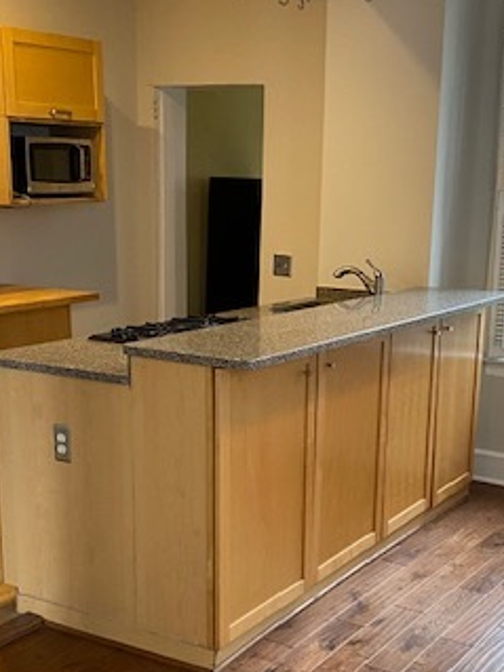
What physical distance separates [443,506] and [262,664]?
1783mm

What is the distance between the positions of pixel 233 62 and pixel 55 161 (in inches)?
45.2

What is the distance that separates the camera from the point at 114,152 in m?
5.78

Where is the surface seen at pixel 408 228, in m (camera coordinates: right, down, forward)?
(0.76, -0.52, 4.88)

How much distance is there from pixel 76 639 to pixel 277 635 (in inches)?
27.0

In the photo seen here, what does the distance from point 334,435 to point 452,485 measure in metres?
1.37

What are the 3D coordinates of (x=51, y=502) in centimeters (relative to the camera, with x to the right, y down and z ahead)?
(-68, 56, 333)

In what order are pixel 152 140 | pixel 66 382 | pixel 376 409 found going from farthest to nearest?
pixel 152 140 → pixel 376 409 → pixel 66 382

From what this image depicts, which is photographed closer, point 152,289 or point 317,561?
point 317,561

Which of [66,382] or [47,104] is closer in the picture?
[66,382]

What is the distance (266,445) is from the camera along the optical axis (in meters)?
3.14

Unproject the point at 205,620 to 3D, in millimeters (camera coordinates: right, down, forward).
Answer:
(-145, 885, 3020)

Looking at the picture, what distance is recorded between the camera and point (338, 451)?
357cm

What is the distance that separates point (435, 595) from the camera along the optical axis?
12.1 ft

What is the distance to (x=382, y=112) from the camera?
4.88 metres

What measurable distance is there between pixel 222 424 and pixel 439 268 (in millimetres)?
2353

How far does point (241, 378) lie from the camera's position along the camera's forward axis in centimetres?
298

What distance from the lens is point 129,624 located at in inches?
127

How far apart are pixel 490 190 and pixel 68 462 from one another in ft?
9.00

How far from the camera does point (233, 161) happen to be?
22.8ft

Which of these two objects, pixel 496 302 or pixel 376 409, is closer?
pixel 376 409

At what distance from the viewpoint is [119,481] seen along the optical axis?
125 inches

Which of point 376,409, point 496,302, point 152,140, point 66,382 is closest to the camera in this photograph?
point 66,382
